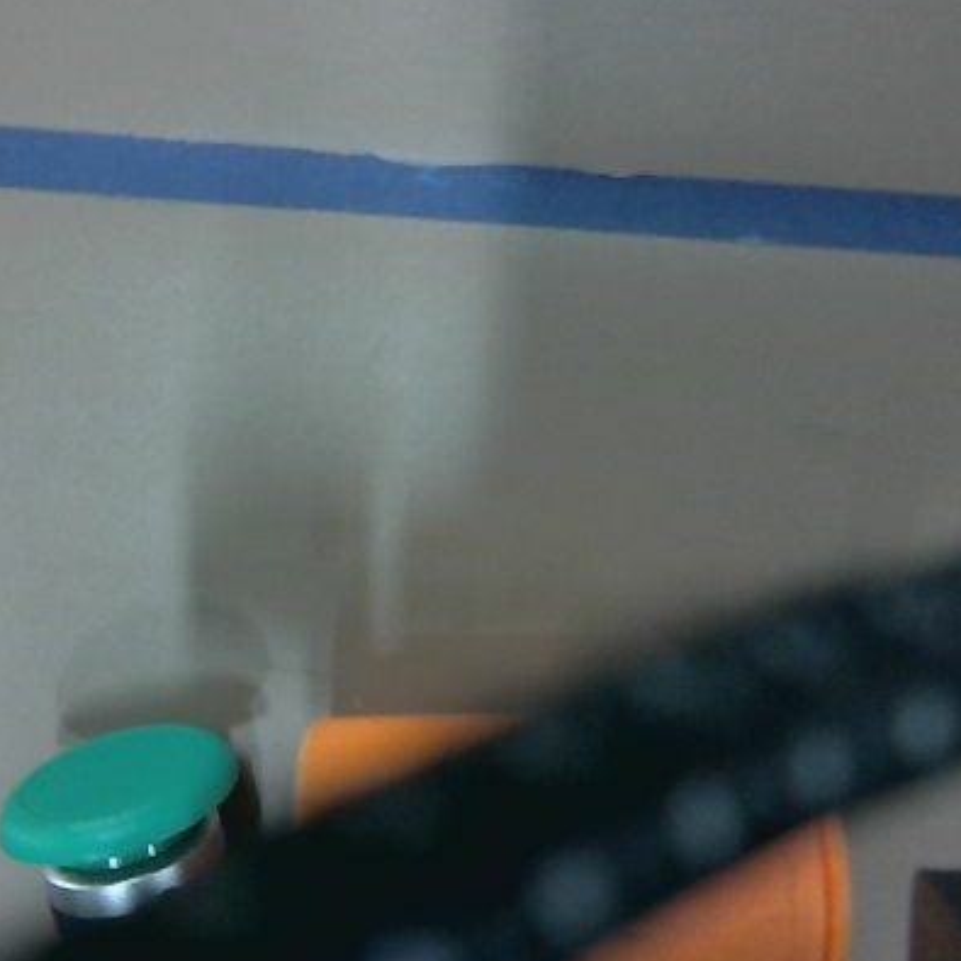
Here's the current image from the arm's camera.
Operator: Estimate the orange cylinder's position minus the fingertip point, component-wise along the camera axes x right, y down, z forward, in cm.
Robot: (3.2, 0.8, 1.0)
